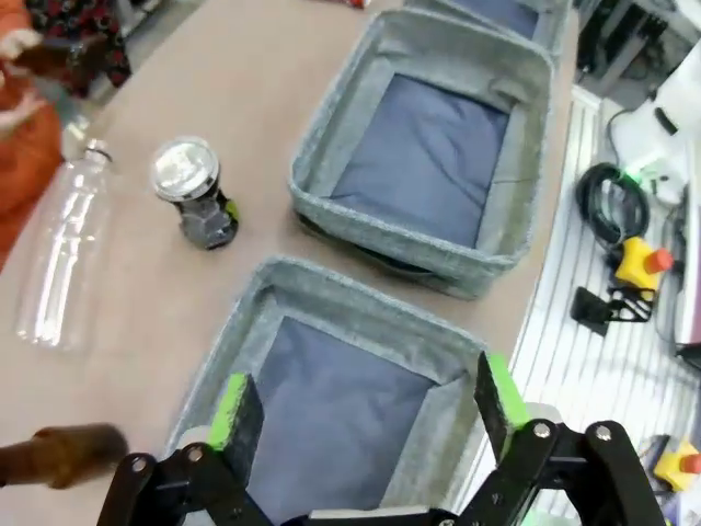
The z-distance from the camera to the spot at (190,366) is 36 centimetres.
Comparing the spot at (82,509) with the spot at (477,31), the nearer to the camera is the spot at (82,509).
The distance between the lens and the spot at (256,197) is 42 centimetres.
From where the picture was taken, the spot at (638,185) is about 60 centimetres away.
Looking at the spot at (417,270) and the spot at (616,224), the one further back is the spot at (616,224).
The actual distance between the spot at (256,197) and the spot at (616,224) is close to 59 centimetres.
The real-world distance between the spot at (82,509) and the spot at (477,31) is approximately 70 centimetres.
